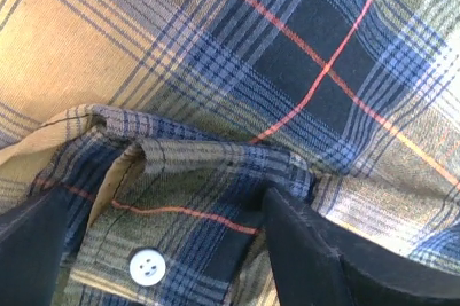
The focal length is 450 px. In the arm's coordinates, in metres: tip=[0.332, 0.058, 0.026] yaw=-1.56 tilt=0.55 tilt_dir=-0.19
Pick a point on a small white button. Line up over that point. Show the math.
Small white button: at (147, 267)
Spot straight below the gripper: (164, 196)
Error right in the picture ~ -0.007 m
Error up in the picture ~ -0.016 m
Picture right, in the arm's axes = (cos(yaw), sin(yaw)) = (cos(-1.56), sin(-1.56)) = (0.011, -1.000)
Picture up, in the arm's axes = (-sin(yaw), cos(yaw)) = (1.000, 0.011)
Move = error right * picture right + error up * picture up = -0.007 * (0.011, -1.000) + (-0.016) * (1.000, 0.011) = (-0.016, 0.007) m
Goal = tip + move = (0.332, 0.058) + (-0.016, 0.007) = (0.316, 0.065) m
Distance to move = sqrt((-0.016)**2 + 0.007**2) = 0.017 m
Lined up already (within 0.02 m)? 0.017 < 0.02, so yes
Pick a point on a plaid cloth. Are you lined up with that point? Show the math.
Plaid cloth: at (160, 42)
Spot straight below the gripper: (164, 196)
Error right in the picture ~ 0.000 m
Error up in the picture ~ 0.050 m
Picture right, in the arm's axes = (cos(yaw), sin(yaw)) = (cos(-1.56), sin(-1.56)) = (0.011, -1.000)
Picture up, in the arm's axes = (-sin(yaw), cos(yaw)) = (1.000, 0.011)
Move = error right * picture right + error up * picture up = 0.000 * (0.011, -1.000) + 0.050 * (1.000, 0.011) = (0.050, 0.001) m
Goal = tip + move = (0.332, 0.058) + (0.050, 0.001) = (0.382, 0.059) m
Distance to move = sqrt(0.050**2 + 0.001**2) = 0.050 m
Lined up (within 0.02 m)? 0.050 >= 0.02, so no
